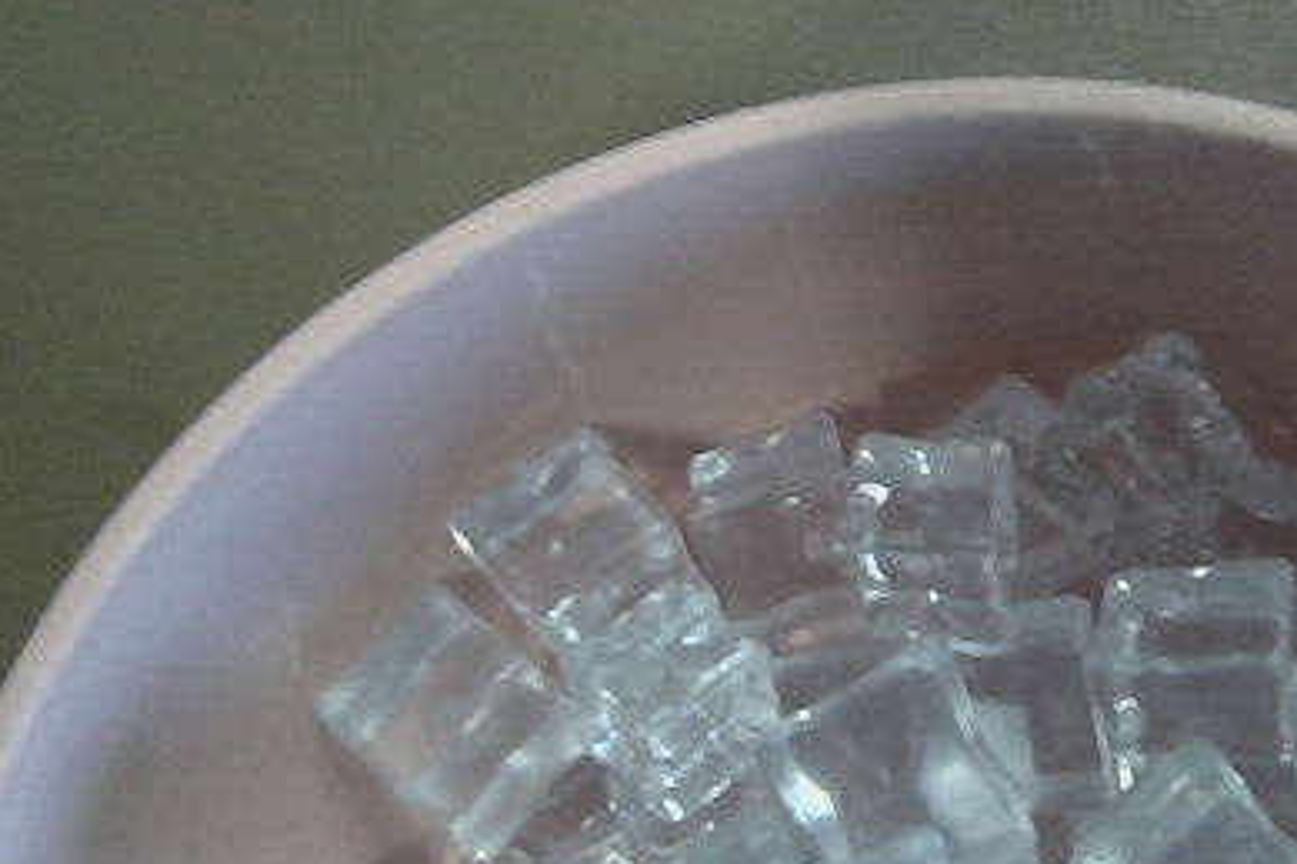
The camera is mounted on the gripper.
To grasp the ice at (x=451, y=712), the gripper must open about 26mm.
